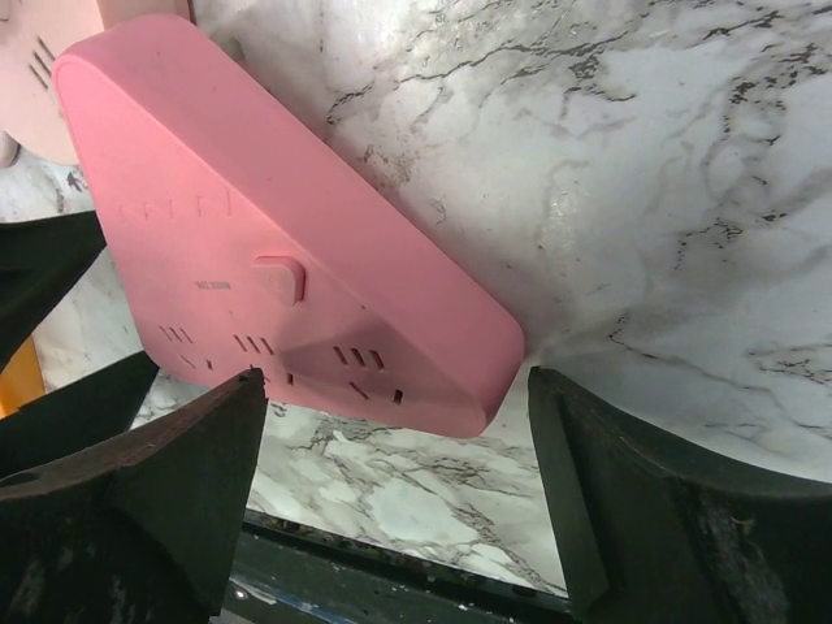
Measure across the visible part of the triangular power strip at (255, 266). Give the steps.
Physical size ≈ 12.9 cm
Edge pixels: (55, 83), (436, 432)
Size in pixels = √((436 - 55)² + (432 - 83)²) = 517 px
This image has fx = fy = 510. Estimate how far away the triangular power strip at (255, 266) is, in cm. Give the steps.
Distance = focal length · physical size / size in pixels = 510 · 12.9 / 517 = 12.7 cm
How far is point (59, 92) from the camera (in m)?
0.12
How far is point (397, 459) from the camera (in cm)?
21.3
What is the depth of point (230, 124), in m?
0.12
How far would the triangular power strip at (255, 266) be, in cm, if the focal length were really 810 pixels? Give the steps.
Distance = focal length · physical size / size in pixels = 810 · 12.9 / 517 = 20.2 cm
